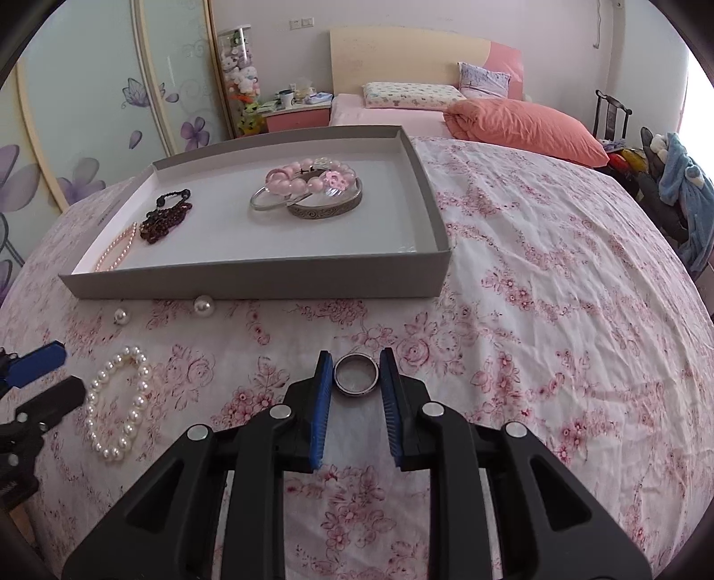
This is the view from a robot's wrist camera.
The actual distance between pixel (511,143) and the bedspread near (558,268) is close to 94.5 cm.
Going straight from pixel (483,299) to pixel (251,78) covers 213.5 cm.
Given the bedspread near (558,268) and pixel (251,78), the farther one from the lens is pixel (251,78).
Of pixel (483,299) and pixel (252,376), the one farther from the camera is pixel (483,299).
